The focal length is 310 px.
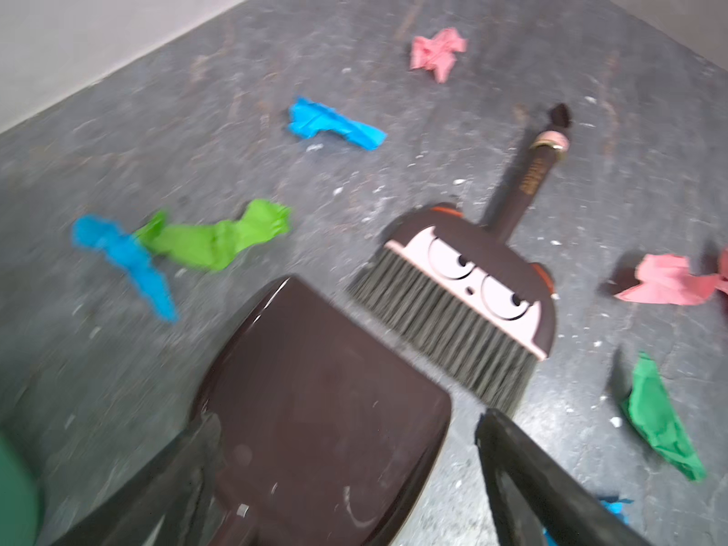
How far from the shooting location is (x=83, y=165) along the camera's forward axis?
0.270 m

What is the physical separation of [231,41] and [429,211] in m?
0.296

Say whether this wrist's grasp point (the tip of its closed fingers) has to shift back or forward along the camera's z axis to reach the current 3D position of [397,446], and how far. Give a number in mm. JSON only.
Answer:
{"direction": "forward", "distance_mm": 134}

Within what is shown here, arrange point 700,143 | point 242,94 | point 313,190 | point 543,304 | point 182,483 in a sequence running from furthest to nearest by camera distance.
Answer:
point 700,143, point 242,94, point 313,190, point 543,304, point 182,483

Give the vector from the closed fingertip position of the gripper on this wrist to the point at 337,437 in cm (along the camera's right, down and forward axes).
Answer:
(-1.5, 6.5, 13.1)

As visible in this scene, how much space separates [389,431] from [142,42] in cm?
44.9

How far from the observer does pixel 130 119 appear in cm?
29.0

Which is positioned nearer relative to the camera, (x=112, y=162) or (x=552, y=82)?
(x=112, y=162)

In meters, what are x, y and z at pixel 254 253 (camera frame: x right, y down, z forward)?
(-0.097, -0.017, 0.263)

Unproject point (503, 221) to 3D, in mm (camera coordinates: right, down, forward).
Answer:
(127, -45, 285)

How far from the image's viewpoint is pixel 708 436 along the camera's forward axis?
0.256m

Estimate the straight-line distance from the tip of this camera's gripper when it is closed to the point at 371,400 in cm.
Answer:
14.8

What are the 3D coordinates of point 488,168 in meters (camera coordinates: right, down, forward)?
(0.127, -0.102, 0.317)

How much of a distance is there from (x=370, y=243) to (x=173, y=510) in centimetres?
22.4

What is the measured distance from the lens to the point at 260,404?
0.228 metres

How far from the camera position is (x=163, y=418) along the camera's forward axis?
218 millimetres

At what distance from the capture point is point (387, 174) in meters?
0.302

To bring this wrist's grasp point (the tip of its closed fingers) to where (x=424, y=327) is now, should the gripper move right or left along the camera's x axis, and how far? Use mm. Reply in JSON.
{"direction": "right", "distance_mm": 55}

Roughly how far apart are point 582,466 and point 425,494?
120 mm

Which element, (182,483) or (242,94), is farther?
(242,94)

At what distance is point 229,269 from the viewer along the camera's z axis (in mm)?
256

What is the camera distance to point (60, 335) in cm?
22.6

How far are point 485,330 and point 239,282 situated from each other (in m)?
0.212

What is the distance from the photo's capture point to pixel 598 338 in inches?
10.75

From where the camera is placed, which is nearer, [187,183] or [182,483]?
[182,483]

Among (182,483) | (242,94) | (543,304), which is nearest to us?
(182,483)

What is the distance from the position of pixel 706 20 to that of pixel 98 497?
81.6 centimetres
